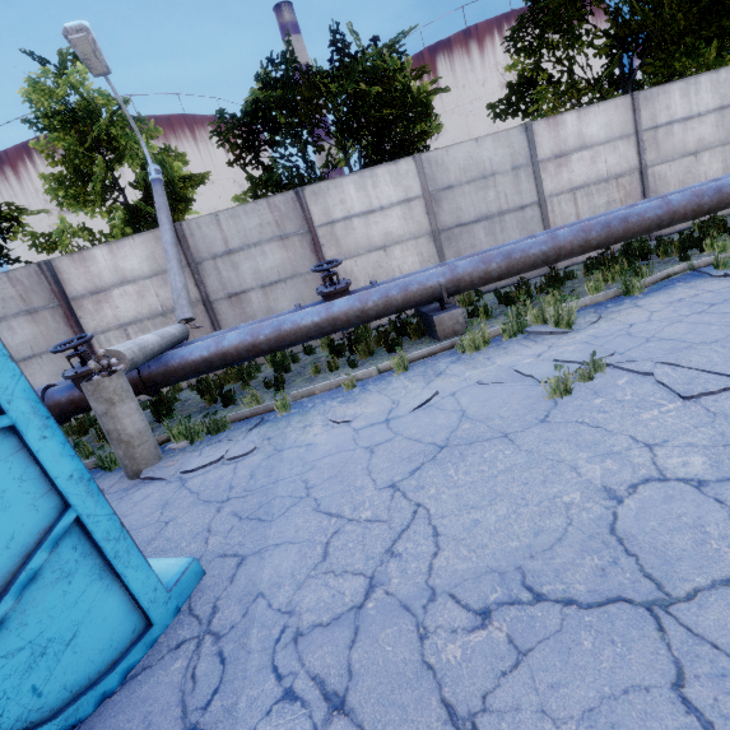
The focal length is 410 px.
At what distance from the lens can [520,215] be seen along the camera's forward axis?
10145 millimetres

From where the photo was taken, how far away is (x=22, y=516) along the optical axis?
2306 mm

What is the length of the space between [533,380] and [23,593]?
470cm

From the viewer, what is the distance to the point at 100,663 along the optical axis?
8.35 ft

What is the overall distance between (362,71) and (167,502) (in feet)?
41.4

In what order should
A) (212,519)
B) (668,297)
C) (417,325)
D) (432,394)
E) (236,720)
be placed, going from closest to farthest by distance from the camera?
(236,720), (212,519), (432,394), (668,297), (417,325)

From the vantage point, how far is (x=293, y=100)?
12.9 metres

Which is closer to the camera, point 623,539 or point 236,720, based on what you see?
point 236,720

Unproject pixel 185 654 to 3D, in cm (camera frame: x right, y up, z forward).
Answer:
(-111, -180, 267)

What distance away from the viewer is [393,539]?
3.04 metres

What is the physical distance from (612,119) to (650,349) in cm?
845

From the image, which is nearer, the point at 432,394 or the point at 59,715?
the point at 59,715

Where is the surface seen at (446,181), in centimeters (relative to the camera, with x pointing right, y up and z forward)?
(201, 451, 974)

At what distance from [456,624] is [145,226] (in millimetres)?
15651

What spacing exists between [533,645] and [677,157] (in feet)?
42.6

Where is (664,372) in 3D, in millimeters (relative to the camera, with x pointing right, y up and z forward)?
(3006, -70, 3981)

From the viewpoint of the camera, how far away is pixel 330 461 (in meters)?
4.46

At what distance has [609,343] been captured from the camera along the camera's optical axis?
516 cm

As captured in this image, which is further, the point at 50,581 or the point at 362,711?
the point at 50,581

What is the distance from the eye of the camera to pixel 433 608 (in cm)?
240

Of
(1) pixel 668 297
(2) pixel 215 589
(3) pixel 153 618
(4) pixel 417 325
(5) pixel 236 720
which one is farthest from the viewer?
(4) pixel 417 325

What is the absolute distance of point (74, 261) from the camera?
9289 millimetres

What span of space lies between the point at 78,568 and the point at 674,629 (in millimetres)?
3182
